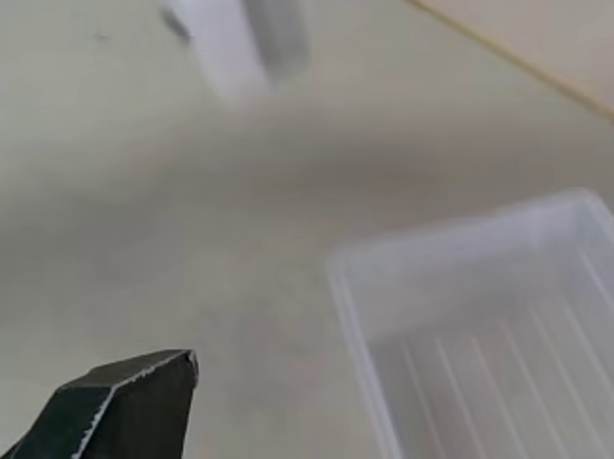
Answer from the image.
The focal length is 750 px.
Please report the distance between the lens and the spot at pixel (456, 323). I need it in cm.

The camera is 27.3 centimetres from the spot at pixel (456, 323).

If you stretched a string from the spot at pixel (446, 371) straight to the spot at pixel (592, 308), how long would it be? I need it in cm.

That's roughly 6.0 centimetres.

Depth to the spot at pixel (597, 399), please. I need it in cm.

I'd estimate 24.4 centimetres.

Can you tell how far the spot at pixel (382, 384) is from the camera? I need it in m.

About 0.260 metres.

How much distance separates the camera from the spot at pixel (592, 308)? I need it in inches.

Depth: 10.6 inches.

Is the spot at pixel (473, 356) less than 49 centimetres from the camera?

Yes

